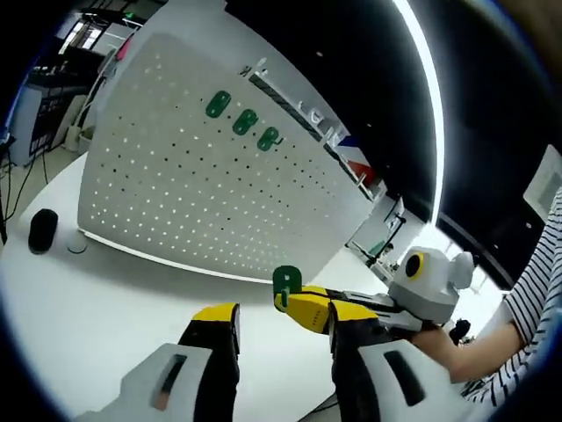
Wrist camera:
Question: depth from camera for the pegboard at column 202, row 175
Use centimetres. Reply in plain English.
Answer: Measured from the camera, the pegboard at column 202, row 175 is 27.7 centimetres away.

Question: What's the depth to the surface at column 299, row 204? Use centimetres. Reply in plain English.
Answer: In camera coordinates, the surface at column 299, row 204 has a depth of 41.0 centimetres.

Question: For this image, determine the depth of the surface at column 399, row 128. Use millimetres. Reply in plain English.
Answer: The camera sees the surface at column 399, row 128 at a depth of 2409 millimetres.

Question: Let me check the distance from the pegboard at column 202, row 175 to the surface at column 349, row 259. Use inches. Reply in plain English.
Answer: In the real scene, the pegboard at column 202, row 175 and the surface at column 349, row 259 are separated by 60.6 inches, point to point.

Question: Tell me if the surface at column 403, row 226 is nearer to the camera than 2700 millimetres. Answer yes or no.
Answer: No.

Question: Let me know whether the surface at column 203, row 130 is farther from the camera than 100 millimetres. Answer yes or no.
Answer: Yes.

